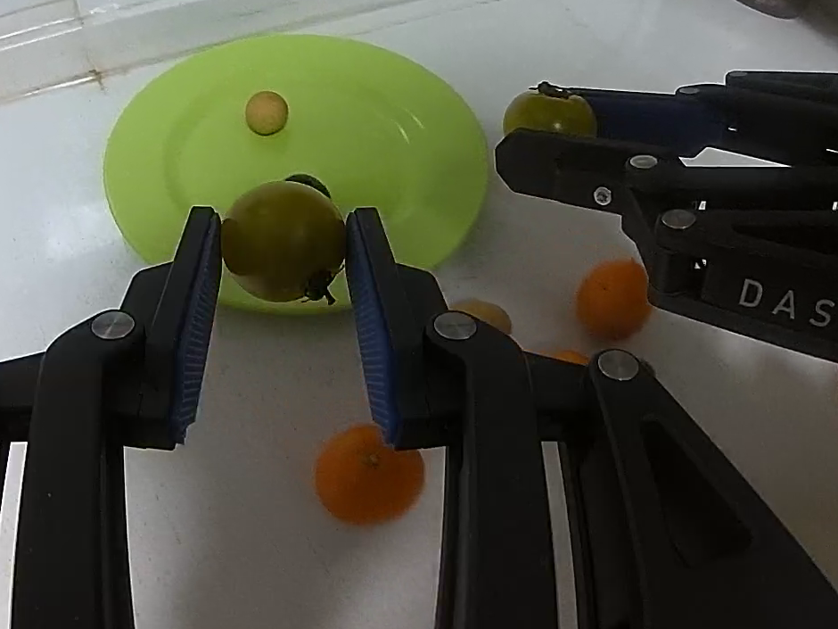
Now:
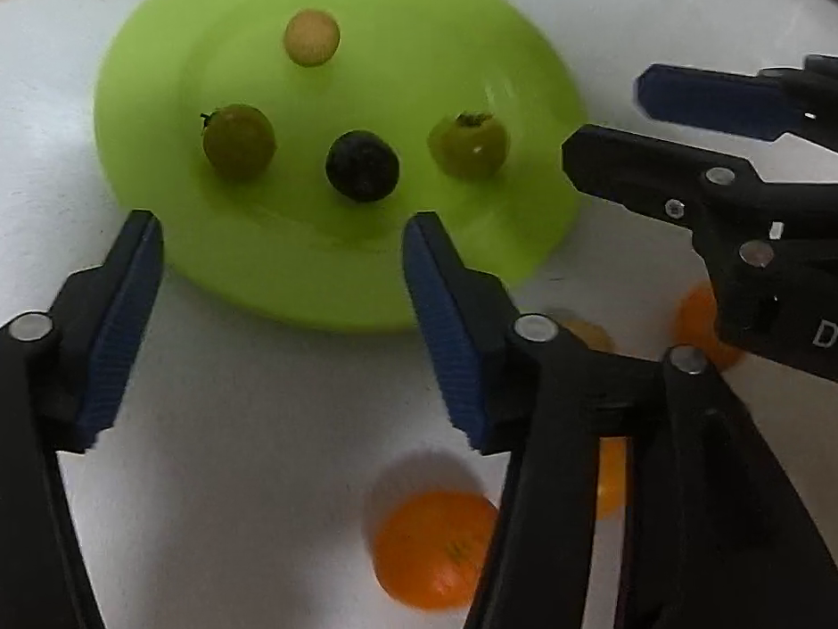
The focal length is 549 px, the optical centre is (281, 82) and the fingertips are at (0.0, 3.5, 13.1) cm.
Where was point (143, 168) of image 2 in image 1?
[144, 219]
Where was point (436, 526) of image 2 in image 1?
[356, 447]
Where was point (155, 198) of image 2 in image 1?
[158, 240]
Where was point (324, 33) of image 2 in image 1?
[272, 108]
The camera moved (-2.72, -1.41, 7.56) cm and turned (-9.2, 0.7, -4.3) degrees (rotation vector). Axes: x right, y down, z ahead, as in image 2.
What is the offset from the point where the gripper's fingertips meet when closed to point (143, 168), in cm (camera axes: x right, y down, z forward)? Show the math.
Match in image 1: (144, 219)
Lens distortion: small
Corrected for the turn = (144, 219) rotated by (9.2, -0.7, 4.3) degrees = (134, 118)
Shift in y = 118 − 168 = -50 px
Pixels from centre = 118 − 82 = 36 px
Depth = (focal length × move down − pixels from centre × move ahead) / shift = (549 × (-1.41) − 36 × 7.56) / (-50) = (-774.09 − 272.16) / (-50) = -1046.25 / (-50) = 20.9 cm
Right of the camera ≈ -5.4 cm
Down from the camera ≈ 3.4 cm
From the fingertips = (right, down, depth) − fingertips = (-5.4, 3.4, 20.9) − (0.0, 3.5, 13.1) = (-5.4, -0.1, 7.8) cm
Between the fingers? no
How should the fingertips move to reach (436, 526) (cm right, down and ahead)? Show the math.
Match in image 1: (356, 447)
Lens distortion: too large to triangulate
Estimated depth ≈ 10.9 cm
Right of the camera ≈ 4.2 cm
Down from the camera ≈ 12.1 cm
From the fingertips = (right, down, depth) − fingertips = (4.2, 12.1, 10.9) − (0.0, 3.5, 13.1) = (4.2, 8.6, -2.2) cm
Between the fingers? no
